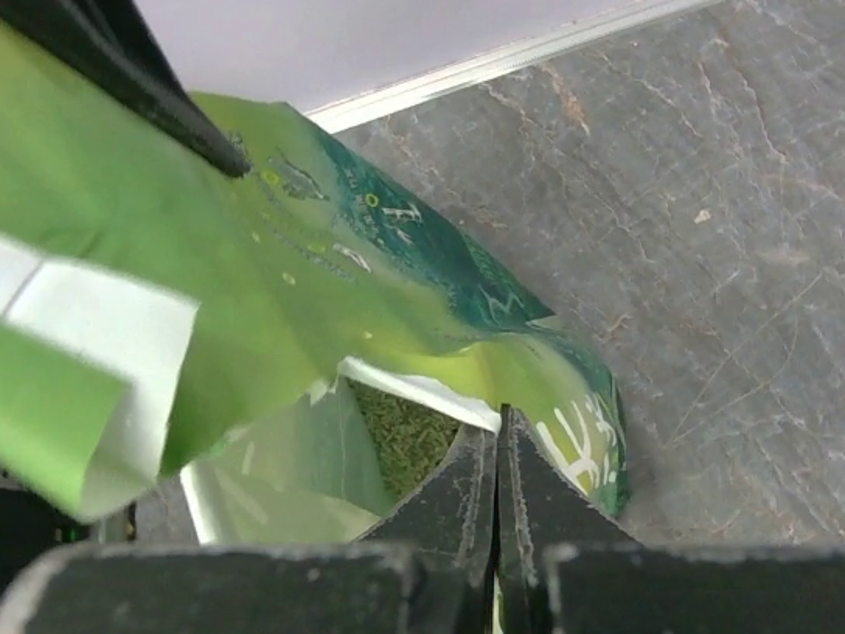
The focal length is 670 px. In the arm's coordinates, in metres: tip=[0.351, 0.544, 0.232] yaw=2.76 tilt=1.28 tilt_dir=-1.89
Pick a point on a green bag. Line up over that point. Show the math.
Green bag: at (123, 306)
Where the gripper would land: (583, 530)
Offset right in the picture ≈ -0.040 m
Offset up in the picture ≈ 0.000 m
Picture right, in the arm's axes = (cos(yaw), sin(yaw)) = (cos(2.76), sin(2.76)) = (-0.928, 0.372)
Picture up, in the arm's axes = (-sin(yaw), cos(yaw)) = (-0.372, -0.928)
Move = offset right × picture right + offset up × picture up = -0.040 × (-0.928, 0.372) + 0.000 × (-0.372, -0.928) = (0.037, -0.015) m
New position = tip + move = (0.351, 0.544) + (0.037, -0.015) = (0.388, 0.529) m
Length of the move = √(0.037² + (-0.015)²) = 0.040 m
Lined up before the move (within 0.02 m)? 0.040 ≥ 0.02, so no
